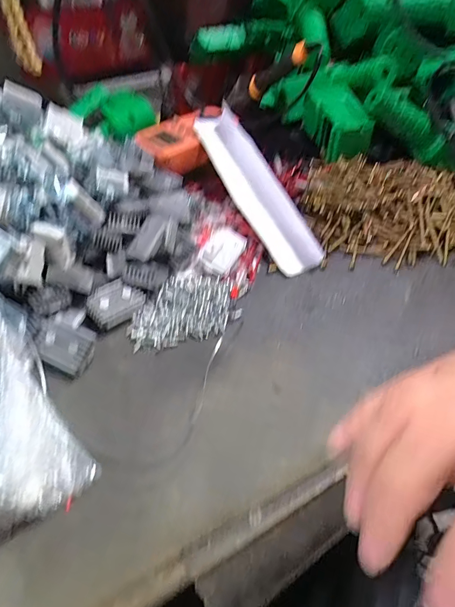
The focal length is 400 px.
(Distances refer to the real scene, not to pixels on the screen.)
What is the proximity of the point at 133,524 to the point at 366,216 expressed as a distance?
1.172 ft

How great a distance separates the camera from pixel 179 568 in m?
0.232

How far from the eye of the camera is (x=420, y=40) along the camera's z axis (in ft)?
1.875

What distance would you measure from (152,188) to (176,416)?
0.857 ft

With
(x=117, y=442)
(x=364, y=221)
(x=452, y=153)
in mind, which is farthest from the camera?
(x=452, y=153)

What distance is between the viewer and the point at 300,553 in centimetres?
25.8

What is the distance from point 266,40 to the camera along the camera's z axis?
0.619m

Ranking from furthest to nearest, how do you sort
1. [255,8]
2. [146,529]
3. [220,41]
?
[255,8], [220,41], [146,529]

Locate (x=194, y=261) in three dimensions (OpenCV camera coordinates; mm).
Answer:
(-34, -43, 402)

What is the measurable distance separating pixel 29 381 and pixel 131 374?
0.073 meters

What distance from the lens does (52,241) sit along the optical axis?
350mm

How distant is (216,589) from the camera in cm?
23.4

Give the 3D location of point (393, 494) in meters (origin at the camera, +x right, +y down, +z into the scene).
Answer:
(0.058, 0.067, 0.139)

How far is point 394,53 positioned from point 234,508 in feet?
2.147

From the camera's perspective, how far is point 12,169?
34.0 centimetres

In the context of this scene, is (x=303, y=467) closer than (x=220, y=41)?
Yes

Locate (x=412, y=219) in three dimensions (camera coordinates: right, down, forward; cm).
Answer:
(20.2, -9.1, 43.3)

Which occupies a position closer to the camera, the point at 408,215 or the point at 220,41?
the point at 408,215

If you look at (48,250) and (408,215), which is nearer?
(48,250)

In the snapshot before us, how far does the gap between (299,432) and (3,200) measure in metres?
0.309

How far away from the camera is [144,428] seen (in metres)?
0.289

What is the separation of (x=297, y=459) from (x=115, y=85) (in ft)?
1.943

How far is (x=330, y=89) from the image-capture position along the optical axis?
0.534m
